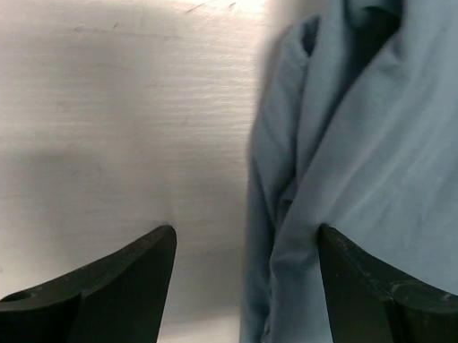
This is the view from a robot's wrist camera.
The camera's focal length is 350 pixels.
Depth of the blue cloth located at (402, 129) from the viewer? Report lengths in millimetres.
135
Left or right of the gripper: the blue cloth located at (402, 129)?
right
